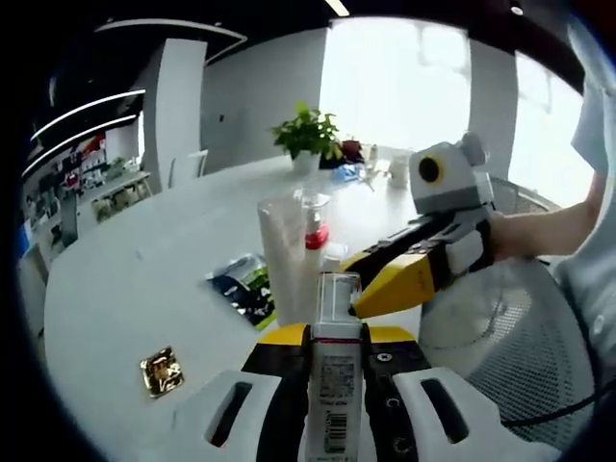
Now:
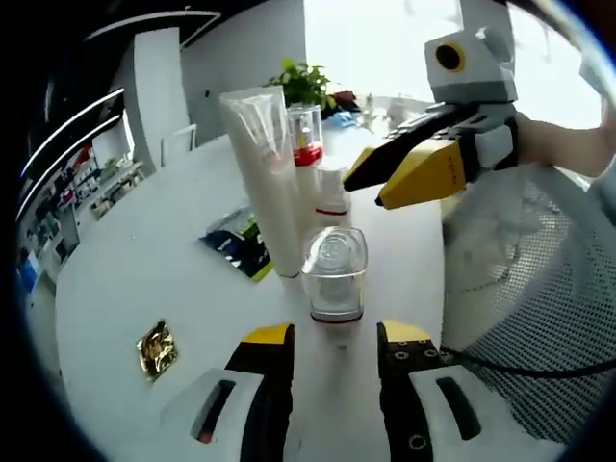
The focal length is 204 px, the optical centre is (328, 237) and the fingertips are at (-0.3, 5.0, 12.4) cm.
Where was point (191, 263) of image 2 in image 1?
[197, 301]
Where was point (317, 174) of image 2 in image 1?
[321, 257]
